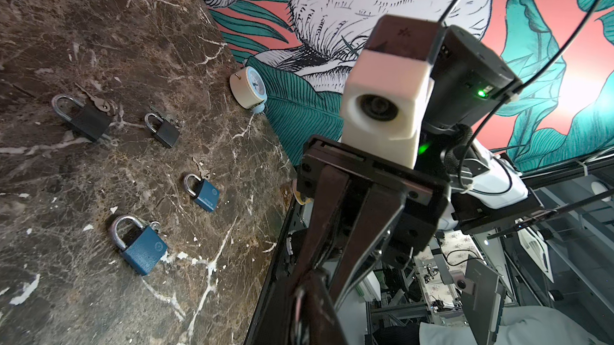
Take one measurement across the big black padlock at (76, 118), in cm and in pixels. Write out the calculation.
Real size ~ 2.9 cm
Opposite edges: (71, 127), (86, 104)
Size in the image = sqrt((86 - 71)**2 + (127 - 104)**2) = 27 px
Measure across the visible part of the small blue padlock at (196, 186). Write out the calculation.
Real size ~ 6.2 cm
Opposite edges: (185, 176), (216, 204)
Size in the image = sqrt((216 - 185)**2 + (204 - 176)**2) = 42 px
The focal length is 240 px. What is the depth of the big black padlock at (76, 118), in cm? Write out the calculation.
Distance = focal length * real size / size in the image = 240 * 2.9 / 27 = 25.8 cm
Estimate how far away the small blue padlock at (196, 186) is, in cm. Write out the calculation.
Distance = focal length * real size / size in the image = 240 * 6.2 / 42 = 35.4 cm
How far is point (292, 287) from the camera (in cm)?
8.5
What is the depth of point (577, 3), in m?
0.514
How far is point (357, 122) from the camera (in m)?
0.119
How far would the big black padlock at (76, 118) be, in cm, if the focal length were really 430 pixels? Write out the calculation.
Distance = focal length * real size / size in the image = 430 * 2.9 / 27 = 46.2 cm
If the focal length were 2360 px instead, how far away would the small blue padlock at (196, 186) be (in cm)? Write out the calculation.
Distance = focal length * real size / size in the image = 2360 * 6.2 / 42 = 348.4 cm
